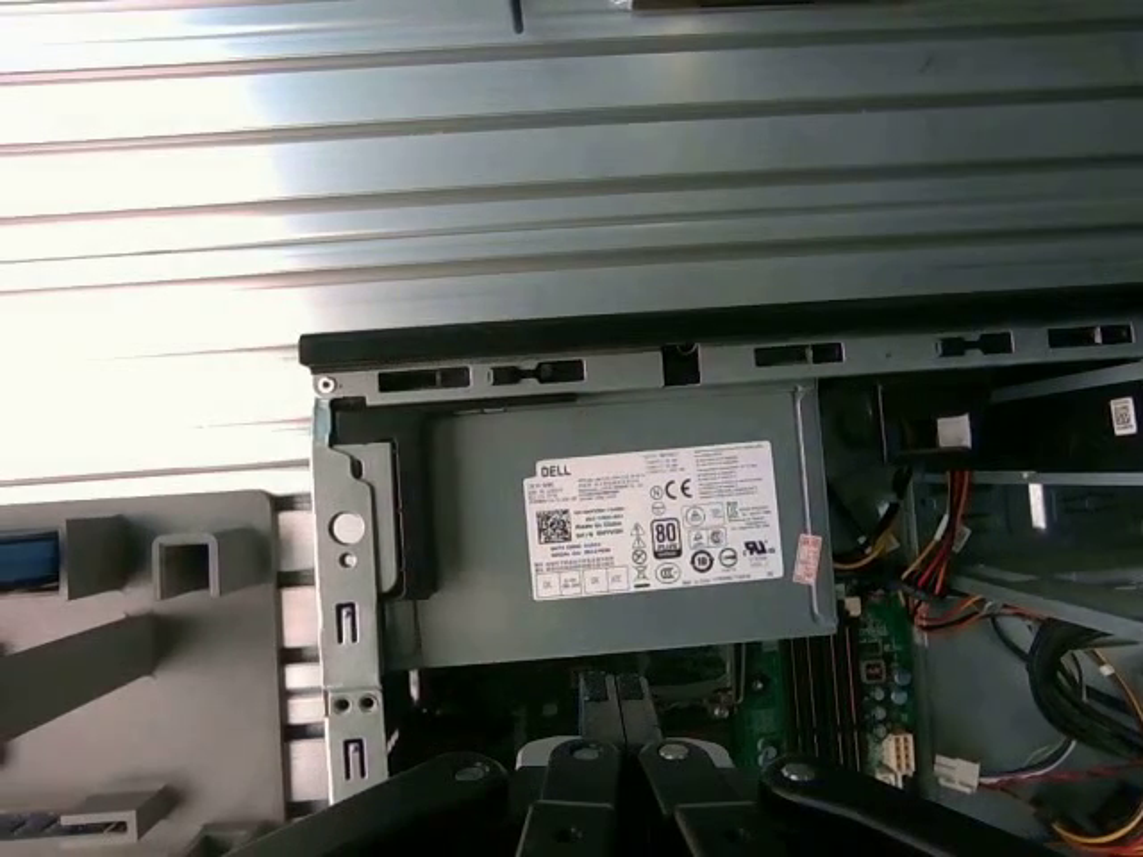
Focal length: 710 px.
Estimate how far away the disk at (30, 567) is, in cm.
30.6
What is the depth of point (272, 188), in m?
0.38
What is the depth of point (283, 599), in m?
0.37
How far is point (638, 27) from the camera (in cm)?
38.8
